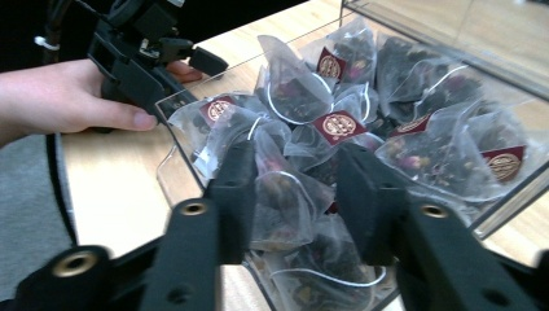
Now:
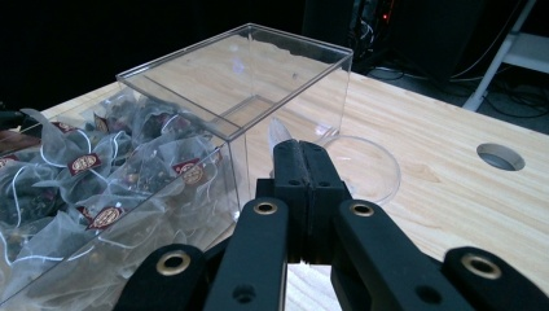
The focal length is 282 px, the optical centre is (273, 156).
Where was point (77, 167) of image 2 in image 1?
[333, 131]
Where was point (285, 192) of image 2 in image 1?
on the gripper
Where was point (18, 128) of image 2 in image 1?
[187, 60]
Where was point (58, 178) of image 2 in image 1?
[300, 141]
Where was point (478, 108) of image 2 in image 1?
out of view
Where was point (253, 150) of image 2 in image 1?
out of view
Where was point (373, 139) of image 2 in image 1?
out of view
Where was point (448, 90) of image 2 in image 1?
out of view
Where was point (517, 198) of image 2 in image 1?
out of view
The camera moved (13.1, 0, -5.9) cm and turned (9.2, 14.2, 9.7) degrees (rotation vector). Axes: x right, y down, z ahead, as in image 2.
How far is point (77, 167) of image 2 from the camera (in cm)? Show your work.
Same point in image 1: (333, 131)
Lens distortion: small
Corrected for the turn = (333, 131) rotated by (-9.2, -14.2, -9.7) degrees = (261, 173)
Parallax in x = 261 − 77 = 184 px
Pixels from centre = 261 − 273 = -12 px
Depth = (focal length × move right − pixels from centre × move ahead) / parallax = (282 × 13.1 − (-12) × (-5.9)) / 184 = (3694.2 − 70.8) / 184 = 3623.4 / 184 = 19.7 cm
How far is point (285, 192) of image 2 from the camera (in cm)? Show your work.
Same point in image 1: it moves with the camera, so can't triangulate
Estimated depth ≈ 8.3 cm
